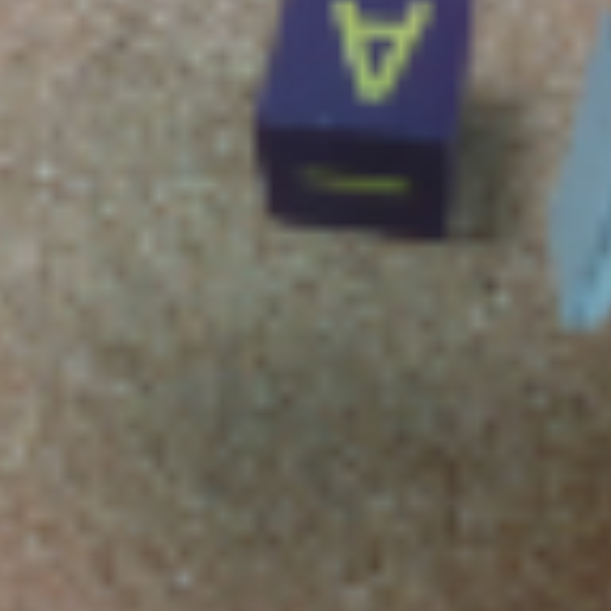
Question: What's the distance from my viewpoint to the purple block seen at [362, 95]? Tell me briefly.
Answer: About 8.8 inches.

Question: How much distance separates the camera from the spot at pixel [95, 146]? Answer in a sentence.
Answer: It's roughly 10.4 inches from the lens.

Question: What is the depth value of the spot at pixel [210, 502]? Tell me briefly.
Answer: Roughly 9.1 inches.

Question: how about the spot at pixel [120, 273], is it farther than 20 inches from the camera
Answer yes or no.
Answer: no

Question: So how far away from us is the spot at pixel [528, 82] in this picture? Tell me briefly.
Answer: 10.3 inches, roughly.

